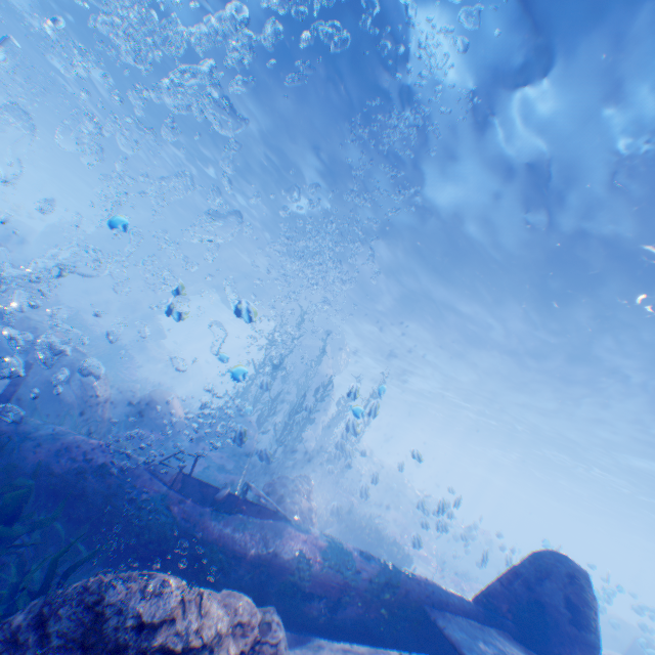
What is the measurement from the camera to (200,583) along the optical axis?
4.83m

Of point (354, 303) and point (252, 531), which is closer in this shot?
point (252, 531)

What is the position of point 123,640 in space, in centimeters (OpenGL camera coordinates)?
(-158, -243, -254)

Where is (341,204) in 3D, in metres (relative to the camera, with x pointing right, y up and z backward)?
(0.65, 5.77, -15.34)

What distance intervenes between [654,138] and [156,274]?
3145 cm

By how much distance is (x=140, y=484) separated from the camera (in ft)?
17.2

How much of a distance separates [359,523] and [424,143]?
13965 millimetres

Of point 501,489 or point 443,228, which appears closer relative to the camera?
point 443,228

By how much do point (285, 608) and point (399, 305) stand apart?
18.0m

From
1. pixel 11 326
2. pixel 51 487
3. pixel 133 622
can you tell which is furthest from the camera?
pixel 11 326

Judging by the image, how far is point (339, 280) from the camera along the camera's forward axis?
22.5 m

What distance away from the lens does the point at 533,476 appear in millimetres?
43688

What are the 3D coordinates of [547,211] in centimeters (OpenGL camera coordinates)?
(701, 371, -1045)

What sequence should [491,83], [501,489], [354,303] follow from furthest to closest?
1. [501,489]
2. [354,303]
3. [491,83]

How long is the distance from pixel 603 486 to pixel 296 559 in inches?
1596

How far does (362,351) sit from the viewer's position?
1344 inches

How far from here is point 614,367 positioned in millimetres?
15500

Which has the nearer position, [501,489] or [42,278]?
[42,278]

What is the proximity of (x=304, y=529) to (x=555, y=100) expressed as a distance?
428 inches

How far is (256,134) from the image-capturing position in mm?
14203

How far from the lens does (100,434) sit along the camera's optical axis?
30.9ft

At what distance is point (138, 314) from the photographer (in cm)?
3241

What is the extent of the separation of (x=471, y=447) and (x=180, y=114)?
51389 millimetres
